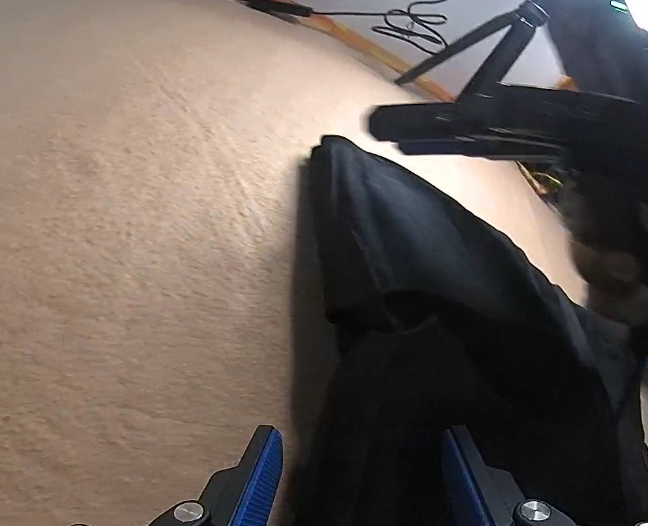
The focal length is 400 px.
From this vantage point, how far off is the pants at 435,316 in cm? Roughly is fine.
=> 15 centimetres
I want to know how far pixel 326,398 is from the beige blanket at 77,224. (Unit: cm) Roughly is fine.
=> 11 centimetres
Which sits closer to the camera, pixel 434,525 or the beige blanket at 77,224, in this frame?
=> pixel 434,525
Tell me by how much pixel 532,59 is farther from the camera than pixel 326,398. (Unit: cm) Roughly is fine.
=> 30 centimetres
Depth to pixel 620,190, please. (Unit: cm) Roughly is fine.
=> 13 centimetres
